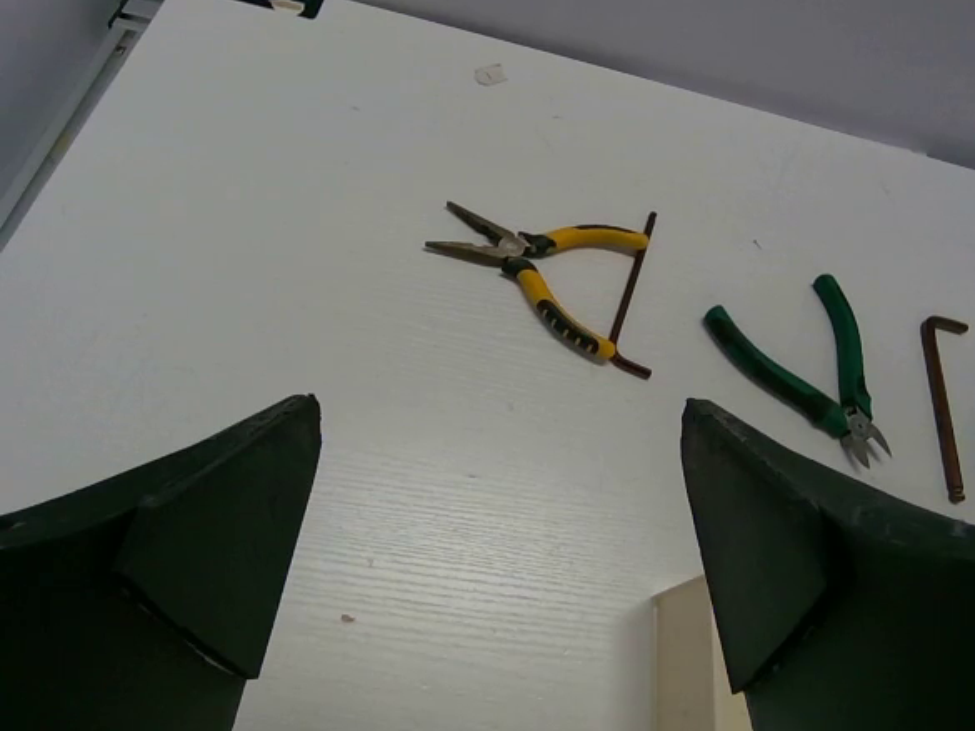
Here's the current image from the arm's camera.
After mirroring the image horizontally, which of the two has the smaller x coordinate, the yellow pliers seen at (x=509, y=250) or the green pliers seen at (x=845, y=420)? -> The green pliers.
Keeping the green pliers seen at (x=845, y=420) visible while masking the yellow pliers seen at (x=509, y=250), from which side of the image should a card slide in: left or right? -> Left.
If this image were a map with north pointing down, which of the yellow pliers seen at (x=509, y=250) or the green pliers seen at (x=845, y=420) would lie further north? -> The green pliers.
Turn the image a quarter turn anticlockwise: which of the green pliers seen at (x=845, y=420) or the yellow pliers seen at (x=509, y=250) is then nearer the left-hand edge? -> The yellow pliers.
